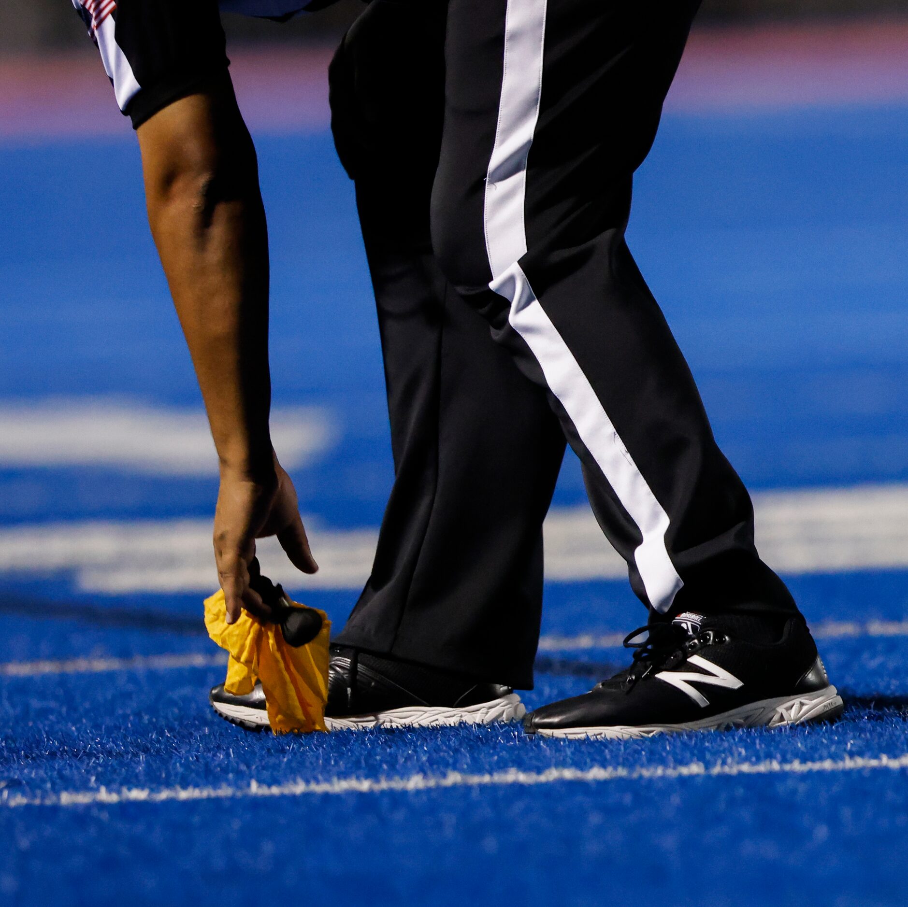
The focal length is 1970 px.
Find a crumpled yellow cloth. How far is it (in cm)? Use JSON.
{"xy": [274, 667], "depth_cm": 186.4}
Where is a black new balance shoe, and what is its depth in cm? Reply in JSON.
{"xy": [703, 683], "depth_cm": 176.7}
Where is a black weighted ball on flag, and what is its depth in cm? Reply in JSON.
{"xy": [284, 611], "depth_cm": 186.5}
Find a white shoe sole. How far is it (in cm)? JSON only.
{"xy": [394, 715], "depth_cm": 196.2}
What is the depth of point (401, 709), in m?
1.967
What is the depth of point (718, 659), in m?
1.768
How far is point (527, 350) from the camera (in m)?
1.795
